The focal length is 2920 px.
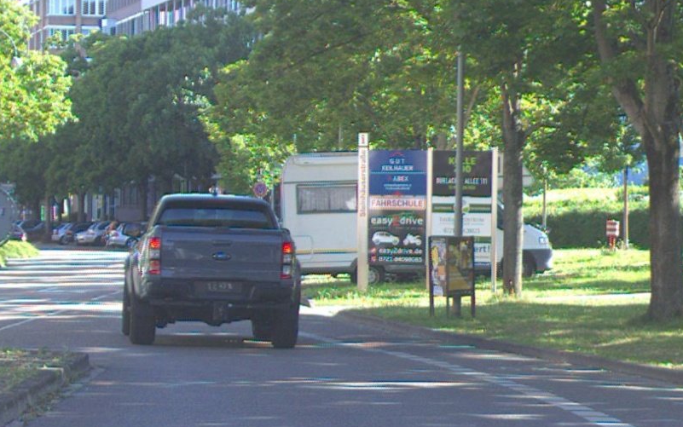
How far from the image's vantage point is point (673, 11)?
38.1 metres

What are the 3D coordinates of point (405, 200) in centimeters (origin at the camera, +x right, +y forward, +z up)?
(125, 5755, 25)

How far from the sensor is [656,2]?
37826 millimetres

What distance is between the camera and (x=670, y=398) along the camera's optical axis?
2473 centimetres

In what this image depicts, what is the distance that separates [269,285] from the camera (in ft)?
111

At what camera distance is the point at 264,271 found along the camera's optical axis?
33.7 metres

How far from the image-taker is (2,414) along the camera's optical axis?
19.5m

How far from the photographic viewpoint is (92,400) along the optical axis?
2246 centimetres

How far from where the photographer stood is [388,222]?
57.8 m

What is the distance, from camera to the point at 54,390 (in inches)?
904
